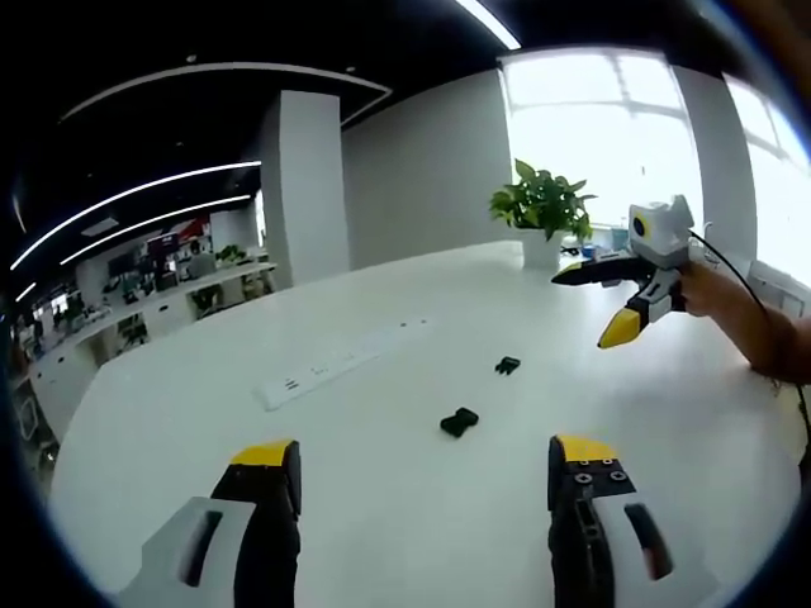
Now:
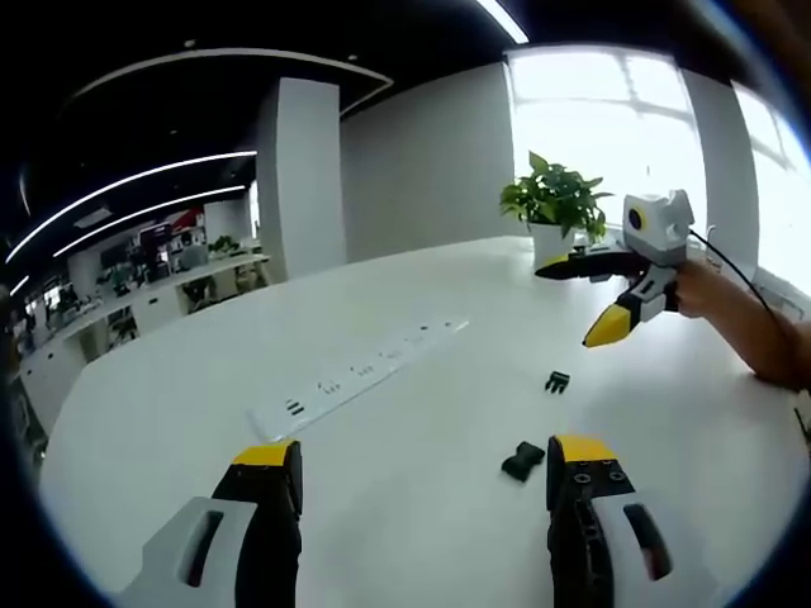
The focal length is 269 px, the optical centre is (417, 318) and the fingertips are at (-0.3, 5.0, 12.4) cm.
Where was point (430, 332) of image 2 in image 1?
[424, 334]
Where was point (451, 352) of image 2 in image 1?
[444, 354]
